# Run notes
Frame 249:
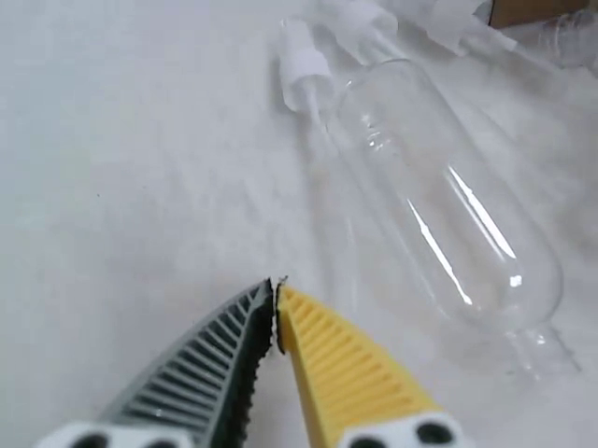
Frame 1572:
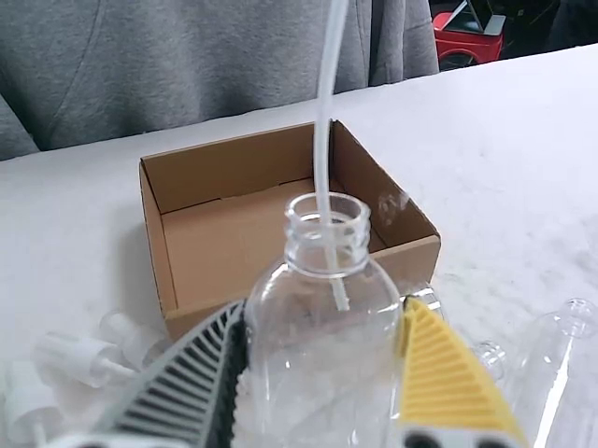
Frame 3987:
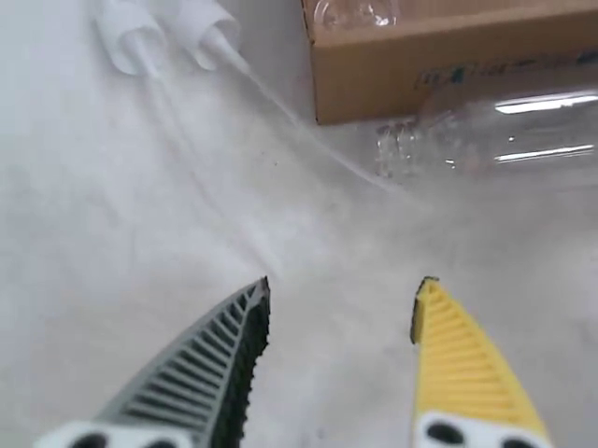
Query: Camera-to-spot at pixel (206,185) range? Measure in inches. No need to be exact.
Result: 7 in.
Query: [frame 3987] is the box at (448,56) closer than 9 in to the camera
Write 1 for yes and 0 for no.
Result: 1
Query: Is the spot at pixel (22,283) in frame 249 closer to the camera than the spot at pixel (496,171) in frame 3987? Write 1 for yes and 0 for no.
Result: 0
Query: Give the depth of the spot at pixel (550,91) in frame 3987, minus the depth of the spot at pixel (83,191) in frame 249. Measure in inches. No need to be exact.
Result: -2 in.
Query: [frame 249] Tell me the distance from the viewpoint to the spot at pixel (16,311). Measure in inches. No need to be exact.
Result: 8 in.
